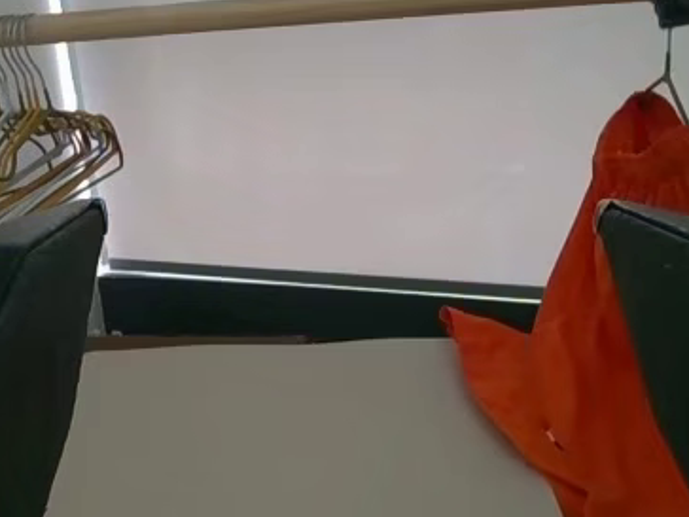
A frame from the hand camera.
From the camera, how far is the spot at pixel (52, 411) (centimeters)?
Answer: Close to 8.2 centimeters.
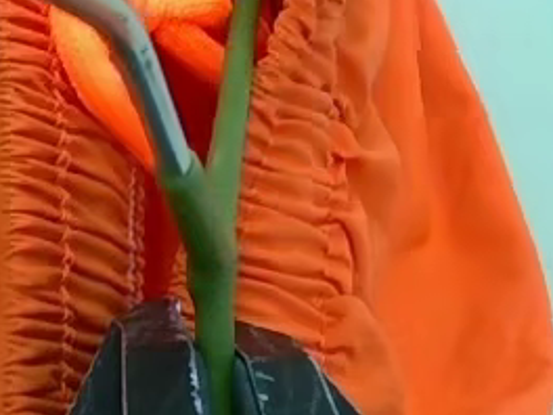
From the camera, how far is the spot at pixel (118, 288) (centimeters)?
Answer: Close to 10.1 centimeters.
